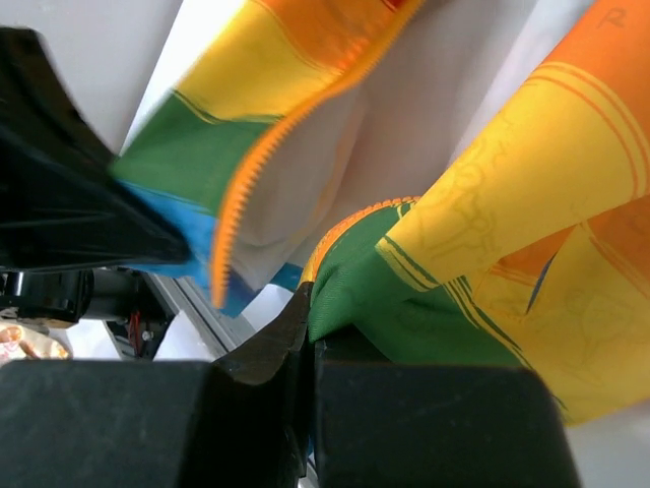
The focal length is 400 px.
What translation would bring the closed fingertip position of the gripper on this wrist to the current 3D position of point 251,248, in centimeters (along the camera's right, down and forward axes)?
(-3.9, -1.5, 6.7)

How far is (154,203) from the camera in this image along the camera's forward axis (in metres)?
0.18

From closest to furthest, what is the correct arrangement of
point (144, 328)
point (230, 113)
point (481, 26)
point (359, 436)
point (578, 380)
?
point (359, 436)
point (578, 380)
point (230, 113)
point (481, 26)
point (144, 328)

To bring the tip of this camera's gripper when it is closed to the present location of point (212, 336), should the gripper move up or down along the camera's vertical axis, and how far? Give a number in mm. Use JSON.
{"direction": "down", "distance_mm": 76}

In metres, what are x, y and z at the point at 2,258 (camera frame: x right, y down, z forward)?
(-0.151, 0.008, 0.180)

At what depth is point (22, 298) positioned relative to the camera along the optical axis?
0.39 m

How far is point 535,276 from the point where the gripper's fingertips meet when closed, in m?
0.09

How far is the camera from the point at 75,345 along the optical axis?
0.61m

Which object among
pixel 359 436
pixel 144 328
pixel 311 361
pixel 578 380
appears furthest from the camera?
pixel 144 328

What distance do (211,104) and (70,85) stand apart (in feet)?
1.90

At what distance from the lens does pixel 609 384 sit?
16.0 cm

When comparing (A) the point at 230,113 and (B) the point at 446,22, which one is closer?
(A) the point at 230,113

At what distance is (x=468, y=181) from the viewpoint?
11.2 centimetres

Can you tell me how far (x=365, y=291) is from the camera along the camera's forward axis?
108 mm

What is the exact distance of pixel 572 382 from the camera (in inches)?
6.30

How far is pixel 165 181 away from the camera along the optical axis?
0.583 ft

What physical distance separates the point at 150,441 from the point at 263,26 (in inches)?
8.46

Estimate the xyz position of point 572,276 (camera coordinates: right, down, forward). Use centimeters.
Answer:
(9.7, 1.4, 16.1)

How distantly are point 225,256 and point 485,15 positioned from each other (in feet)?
0.81

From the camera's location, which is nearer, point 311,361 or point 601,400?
point 311,361

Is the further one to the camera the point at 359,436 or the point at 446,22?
the point at 446,22

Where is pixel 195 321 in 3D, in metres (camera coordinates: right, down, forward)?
(-0.146, 0.085, 0.419)

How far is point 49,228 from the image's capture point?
0.18 m

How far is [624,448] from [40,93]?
0.31 metres

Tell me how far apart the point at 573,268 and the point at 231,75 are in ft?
0.59

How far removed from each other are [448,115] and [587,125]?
17.6 cm

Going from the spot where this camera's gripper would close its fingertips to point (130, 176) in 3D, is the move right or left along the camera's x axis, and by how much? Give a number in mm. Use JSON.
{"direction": "left", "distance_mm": 87}
